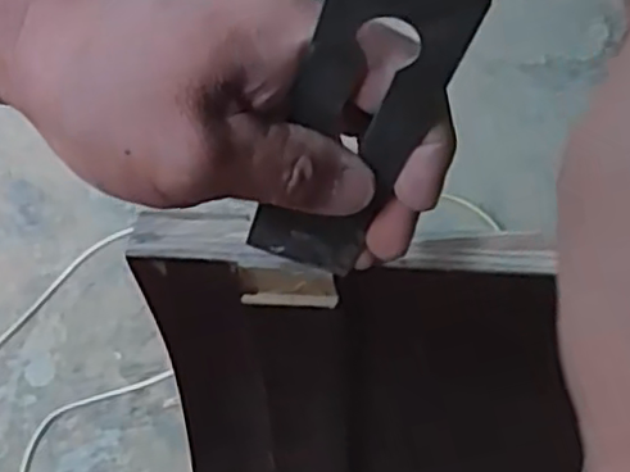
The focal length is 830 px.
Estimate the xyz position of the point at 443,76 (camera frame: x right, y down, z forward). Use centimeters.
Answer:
(3.8, -4.7, 24.5)

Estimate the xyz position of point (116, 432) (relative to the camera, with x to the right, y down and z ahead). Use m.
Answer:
(-0.366, 0.362, 1.527)

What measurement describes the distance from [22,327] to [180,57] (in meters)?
1.491

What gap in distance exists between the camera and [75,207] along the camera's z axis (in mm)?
1803

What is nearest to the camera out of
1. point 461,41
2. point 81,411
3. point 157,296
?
point 461,41

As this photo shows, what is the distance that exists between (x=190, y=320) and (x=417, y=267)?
11.3 cm

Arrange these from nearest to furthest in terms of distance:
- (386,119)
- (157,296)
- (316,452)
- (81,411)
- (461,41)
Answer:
(461,41) → (386,119) → (157,296) → (316,452) → (81,411)

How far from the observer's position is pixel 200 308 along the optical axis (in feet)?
1.227

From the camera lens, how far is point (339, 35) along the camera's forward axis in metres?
0.239

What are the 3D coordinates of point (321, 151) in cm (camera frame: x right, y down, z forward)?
(0.2, -2.7, 26.7)

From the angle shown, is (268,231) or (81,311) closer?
(268,231)

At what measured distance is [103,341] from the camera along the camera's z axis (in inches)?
63.75

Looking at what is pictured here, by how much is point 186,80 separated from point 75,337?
1.465 m

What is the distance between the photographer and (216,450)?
0.467m

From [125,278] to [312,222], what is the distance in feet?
4.724

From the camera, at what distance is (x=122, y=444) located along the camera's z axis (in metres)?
1.516

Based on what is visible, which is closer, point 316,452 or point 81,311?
point 316,452

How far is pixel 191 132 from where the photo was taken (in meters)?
0.241

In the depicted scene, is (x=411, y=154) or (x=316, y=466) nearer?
(x=411, y=154)

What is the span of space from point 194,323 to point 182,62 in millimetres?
174

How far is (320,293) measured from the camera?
350 mm

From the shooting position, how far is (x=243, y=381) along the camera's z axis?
1.403ft

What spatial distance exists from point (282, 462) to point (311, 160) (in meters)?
0.249
